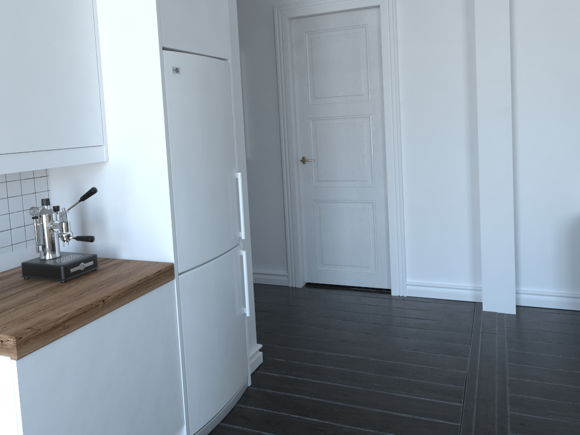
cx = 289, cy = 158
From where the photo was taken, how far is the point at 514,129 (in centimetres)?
367

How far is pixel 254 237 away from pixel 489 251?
2.03m

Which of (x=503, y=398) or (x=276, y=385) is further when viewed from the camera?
(x=276, y=385)

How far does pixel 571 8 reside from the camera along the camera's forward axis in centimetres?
346

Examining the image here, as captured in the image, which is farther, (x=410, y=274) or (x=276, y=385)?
(x=410, y=274)

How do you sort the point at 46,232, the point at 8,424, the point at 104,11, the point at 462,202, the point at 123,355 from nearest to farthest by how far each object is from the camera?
the point at 8,424, the point at 123,355, the point at 46,232, the point at 104,11, the point at 462,202

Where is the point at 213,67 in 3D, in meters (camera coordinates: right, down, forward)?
(-0.38, -0.45, 2.48)

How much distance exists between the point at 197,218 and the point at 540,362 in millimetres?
2166

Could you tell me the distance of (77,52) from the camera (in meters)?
2.11

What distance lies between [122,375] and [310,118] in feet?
9.30

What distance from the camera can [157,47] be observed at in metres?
2.12

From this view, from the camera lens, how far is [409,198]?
4006 mm

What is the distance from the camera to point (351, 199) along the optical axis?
13.9 feet

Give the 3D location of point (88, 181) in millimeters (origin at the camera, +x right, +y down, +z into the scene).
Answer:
(-939, 110, 2327)

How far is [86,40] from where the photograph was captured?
2.16 m

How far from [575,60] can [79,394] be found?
357 centimetres

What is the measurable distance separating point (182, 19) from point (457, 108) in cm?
236

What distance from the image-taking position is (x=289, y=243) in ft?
14.5

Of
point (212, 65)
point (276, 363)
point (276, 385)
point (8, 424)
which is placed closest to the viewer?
point (8, 424)

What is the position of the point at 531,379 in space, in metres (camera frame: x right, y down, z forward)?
(1.32, 1.20, 2.72)

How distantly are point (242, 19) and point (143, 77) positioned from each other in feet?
8.06

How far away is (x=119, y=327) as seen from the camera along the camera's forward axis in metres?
1.86

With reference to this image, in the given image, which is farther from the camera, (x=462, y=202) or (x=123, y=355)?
(x=462, y=202)
